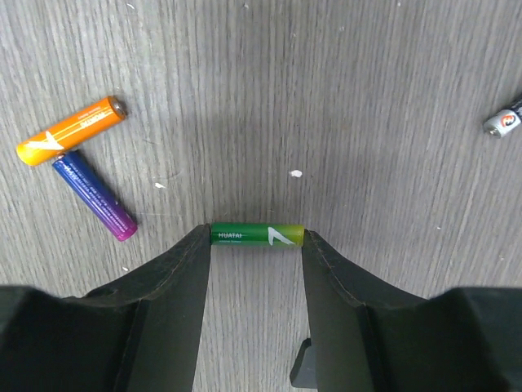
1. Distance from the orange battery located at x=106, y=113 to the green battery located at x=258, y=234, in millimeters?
around 79 millimeters
